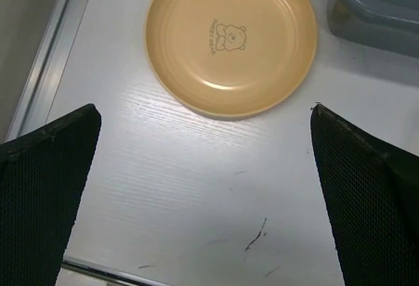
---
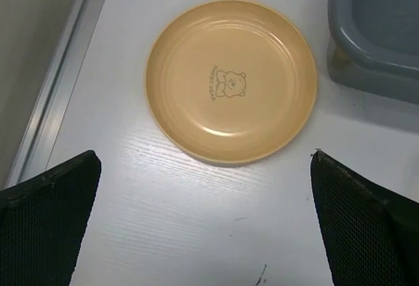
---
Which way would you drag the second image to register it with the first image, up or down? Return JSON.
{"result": "up"}
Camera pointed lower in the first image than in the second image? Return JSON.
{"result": "yes"}
